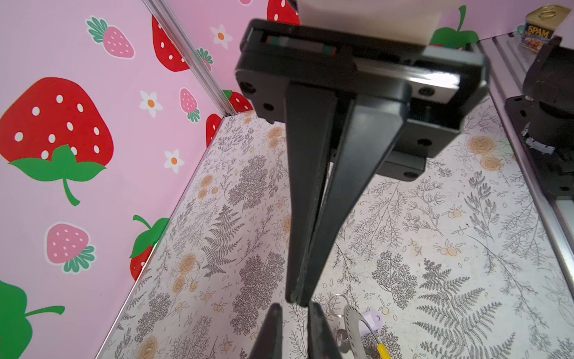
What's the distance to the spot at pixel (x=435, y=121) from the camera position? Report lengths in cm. About 10.4 cm from the camera.
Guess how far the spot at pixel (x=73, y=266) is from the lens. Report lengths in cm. Approximately 47.7 cm.
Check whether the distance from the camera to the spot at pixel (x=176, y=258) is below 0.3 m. nope
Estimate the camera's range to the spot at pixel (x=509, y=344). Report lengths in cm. The depth is 25.8 cm.
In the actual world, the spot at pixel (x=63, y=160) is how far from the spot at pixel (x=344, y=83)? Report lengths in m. 0.591 m
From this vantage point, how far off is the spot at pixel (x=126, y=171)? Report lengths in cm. About 57.5 cm.
